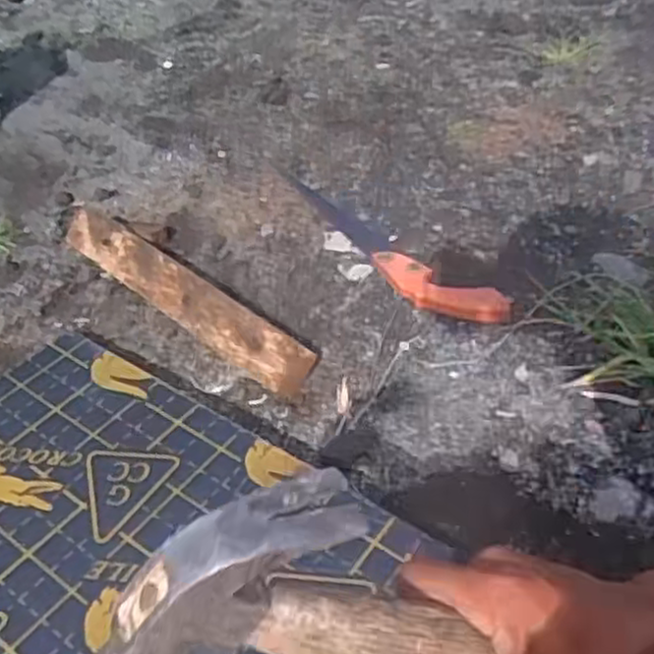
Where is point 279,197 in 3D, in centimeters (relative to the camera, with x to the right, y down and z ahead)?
(-6.5, -18.0, 102.6)

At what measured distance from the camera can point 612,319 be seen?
32.17 inches

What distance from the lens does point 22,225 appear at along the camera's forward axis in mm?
980

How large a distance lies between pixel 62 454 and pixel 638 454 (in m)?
0.518

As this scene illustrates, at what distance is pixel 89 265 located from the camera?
0.910m

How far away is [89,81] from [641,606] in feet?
4.042

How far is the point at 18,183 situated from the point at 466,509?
78.0 cm

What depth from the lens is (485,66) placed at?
1.401 metres

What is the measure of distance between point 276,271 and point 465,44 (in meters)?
0.837

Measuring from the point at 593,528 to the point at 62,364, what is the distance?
1.677 feet

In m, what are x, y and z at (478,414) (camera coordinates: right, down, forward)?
(0.147, 0.084, 0.747)

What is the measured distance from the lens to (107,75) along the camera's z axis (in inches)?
51.99

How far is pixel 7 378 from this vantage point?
0.724 m

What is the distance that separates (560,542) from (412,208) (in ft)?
1.637

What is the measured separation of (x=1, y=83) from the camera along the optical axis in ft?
4.221

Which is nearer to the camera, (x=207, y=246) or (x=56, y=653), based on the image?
(x=56, y=653)

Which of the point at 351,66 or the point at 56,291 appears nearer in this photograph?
the point at 56,291

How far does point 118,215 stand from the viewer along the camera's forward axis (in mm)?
1005

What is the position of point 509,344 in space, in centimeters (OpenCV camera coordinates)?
(19.5, 1.7, 81.1)

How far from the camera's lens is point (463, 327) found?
831 millimetres

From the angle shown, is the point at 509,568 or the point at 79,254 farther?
the point at 79,254

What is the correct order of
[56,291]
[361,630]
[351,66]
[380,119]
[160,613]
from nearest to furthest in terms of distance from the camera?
[160,613]
[361,630]
[56,291]
[380,119]
[351,66]

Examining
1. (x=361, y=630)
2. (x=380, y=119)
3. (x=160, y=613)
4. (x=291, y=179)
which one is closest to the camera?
(x=160, y=613)
